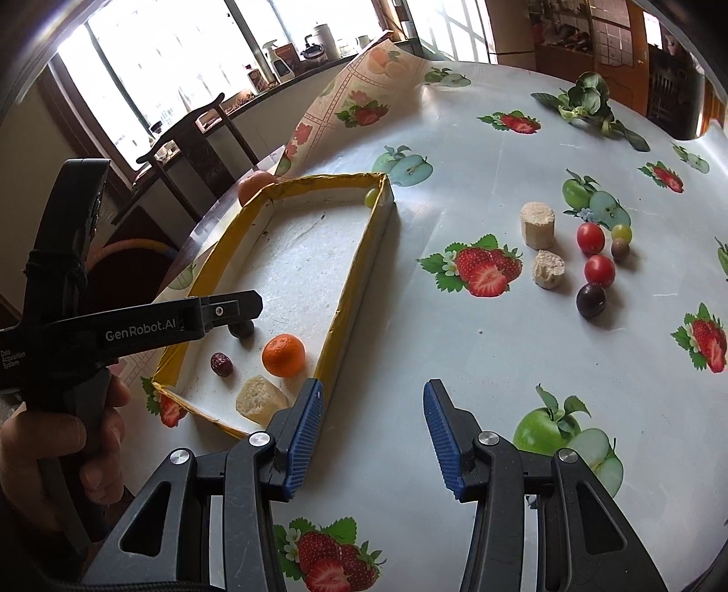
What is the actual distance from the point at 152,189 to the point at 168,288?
96.9 centimetres

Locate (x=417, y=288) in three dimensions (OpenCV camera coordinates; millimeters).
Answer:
(40, -21, 240)

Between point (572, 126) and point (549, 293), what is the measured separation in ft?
1.042

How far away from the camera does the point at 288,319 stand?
260 mm

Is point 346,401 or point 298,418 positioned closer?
point 298,418

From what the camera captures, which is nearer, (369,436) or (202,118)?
(369,436)

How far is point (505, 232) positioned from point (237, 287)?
0.304 meters

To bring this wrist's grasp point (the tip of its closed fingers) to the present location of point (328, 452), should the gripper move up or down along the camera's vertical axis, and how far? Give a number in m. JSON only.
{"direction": "down", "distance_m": 0.063}

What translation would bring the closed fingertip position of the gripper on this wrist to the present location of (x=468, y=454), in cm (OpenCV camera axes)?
(2.7, 0.4, -5.9)

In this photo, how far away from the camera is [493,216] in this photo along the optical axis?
258mm

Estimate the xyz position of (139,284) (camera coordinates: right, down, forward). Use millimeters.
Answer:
(-1081, -135, 967)

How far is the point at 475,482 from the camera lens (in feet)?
0.201

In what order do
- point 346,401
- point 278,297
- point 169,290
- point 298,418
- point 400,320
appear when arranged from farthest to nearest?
point 169,290 → point 278,297 → point 400,320 → point 346,401 → point 298,418

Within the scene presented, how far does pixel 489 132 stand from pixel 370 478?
41.5cm

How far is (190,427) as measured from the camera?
0.235 m

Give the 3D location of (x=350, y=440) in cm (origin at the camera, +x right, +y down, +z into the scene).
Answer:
(-1.5, 8.9, 18.3)

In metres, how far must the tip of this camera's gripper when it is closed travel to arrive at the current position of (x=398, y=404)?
0.068

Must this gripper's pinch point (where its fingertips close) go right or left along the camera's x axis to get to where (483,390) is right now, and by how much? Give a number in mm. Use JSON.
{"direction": "right", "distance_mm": 76}

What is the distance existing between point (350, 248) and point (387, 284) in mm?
67

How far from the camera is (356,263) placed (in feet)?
0.731

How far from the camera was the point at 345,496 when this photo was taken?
0.522ft

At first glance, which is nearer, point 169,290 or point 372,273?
point 372,273

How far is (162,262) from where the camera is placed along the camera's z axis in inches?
40.19

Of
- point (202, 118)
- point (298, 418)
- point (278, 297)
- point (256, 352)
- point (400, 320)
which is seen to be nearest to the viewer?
point (298, 418)

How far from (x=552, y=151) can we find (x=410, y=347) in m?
0.315

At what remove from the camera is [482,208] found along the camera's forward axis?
267 millimetres

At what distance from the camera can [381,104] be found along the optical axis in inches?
15.78
